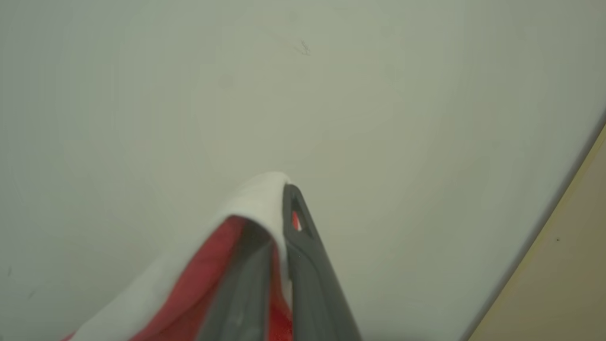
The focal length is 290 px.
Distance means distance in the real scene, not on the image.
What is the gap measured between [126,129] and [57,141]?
0.084 meters

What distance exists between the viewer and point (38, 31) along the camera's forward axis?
299mm

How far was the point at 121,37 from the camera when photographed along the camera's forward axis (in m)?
0.327

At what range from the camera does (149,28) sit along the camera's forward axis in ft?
1.099

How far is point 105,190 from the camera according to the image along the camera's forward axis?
370 mm

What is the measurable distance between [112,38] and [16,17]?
0.100 meters

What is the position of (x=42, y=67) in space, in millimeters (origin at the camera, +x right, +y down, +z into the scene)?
(-301, -121, 310)

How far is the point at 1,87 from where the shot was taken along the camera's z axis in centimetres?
30.1

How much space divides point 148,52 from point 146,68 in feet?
0.062

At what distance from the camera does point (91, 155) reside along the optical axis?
35.2cm

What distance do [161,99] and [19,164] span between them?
0.641 ft

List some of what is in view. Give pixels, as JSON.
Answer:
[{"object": "white band", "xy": [149, 305]}]

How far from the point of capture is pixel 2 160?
0.320m

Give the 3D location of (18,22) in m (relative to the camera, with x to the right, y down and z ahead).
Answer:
(-0.314, -0.165, 0.289)

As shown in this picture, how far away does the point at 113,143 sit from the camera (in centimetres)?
35.5
